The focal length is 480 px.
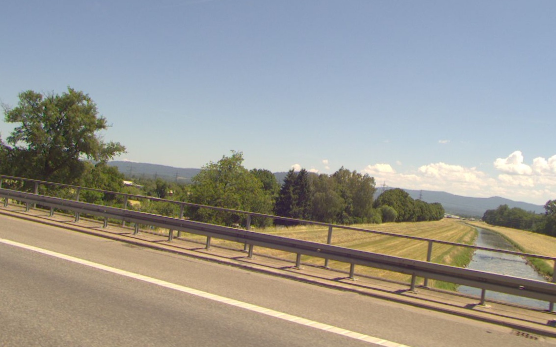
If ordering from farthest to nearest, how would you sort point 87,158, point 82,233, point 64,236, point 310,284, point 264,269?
point 87,158
point 82,233
point 64,236
point 264,269
point 310,284

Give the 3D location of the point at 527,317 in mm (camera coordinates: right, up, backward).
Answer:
(4324, -2411, -8112)

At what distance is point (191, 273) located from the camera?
9.30 m

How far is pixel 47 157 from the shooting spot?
196ft

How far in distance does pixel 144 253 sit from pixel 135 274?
2.73 meters

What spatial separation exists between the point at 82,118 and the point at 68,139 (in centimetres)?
404

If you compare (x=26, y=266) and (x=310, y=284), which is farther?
(x=310, y=284)

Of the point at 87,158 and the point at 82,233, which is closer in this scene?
the point at 82,233

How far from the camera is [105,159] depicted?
6374 cm

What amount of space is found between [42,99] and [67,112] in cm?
338

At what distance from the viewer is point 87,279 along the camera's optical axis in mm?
7570

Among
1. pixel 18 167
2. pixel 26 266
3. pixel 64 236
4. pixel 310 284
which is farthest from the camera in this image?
pixel 18 167

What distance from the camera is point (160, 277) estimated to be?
842 cm

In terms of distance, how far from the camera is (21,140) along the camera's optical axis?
6066 cm

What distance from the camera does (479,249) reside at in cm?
965

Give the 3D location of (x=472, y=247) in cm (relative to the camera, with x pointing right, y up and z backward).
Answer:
(399, -146, -972)

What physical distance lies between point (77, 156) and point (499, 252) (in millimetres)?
61319

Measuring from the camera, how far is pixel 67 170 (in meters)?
65.9

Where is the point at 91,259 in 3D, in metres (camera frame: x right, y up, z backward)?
(-3.64, -1.62, -9.48)

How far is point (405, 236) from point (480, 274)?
2.21 metres

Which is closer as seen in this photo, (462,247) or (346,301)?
(346,301)

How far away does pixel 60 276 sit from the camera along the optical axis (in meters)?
7.39

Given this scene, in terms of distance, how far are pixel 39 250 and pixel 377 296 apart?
675 cm
